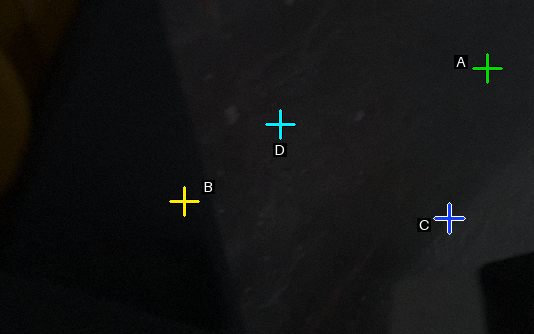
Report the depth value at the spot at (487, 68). ~7.9 in.
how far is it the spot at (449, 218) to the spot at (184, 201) ~6.5 in.
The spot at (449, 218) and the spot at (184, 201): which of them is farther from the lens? The spot at (449, 218).
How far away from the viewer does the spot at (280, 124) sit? ~4.9 in.
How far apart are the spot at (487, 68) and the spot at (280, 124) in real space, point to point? ~5.3 in.
